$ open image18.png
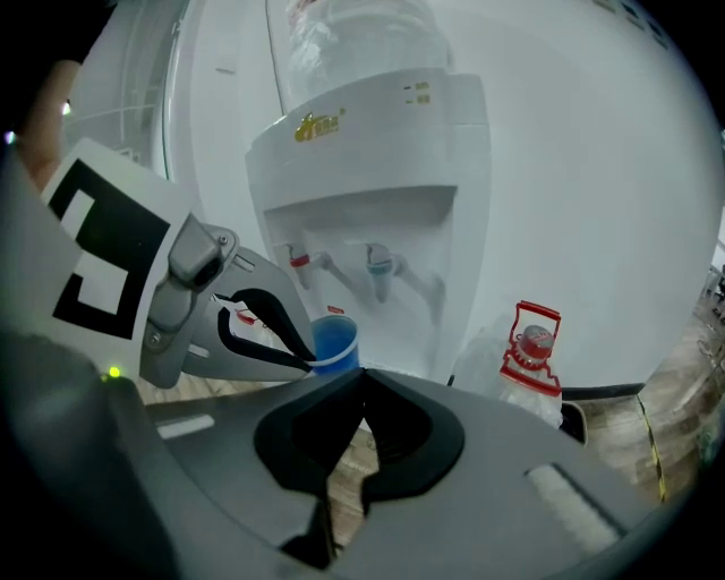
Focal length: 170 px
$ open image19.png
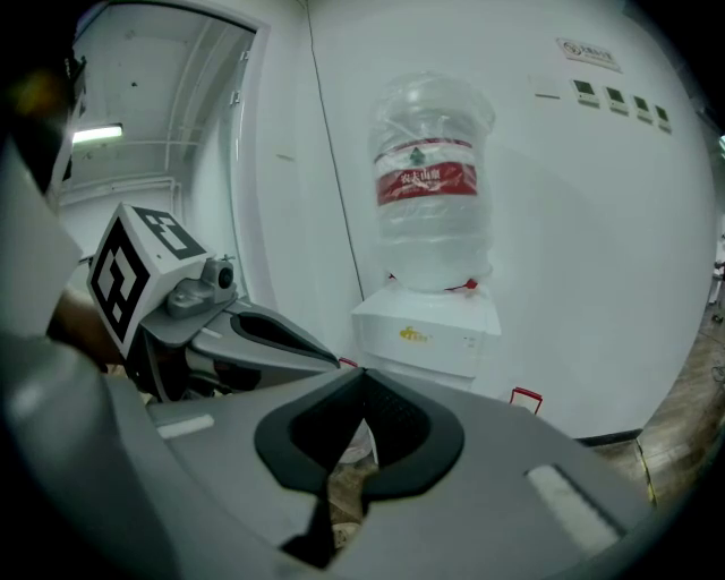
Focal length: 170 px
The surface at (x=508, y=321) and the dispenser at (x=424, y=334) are 36 cm apart.
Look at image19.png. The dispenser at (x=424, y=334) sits 29 cm from the camera.
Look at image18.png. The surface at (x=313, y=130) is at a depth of 13 cm.
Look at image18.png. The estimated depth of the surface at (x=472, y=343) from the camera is 38 cm.
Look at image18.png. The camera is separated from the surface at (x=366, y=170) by 13 cm.
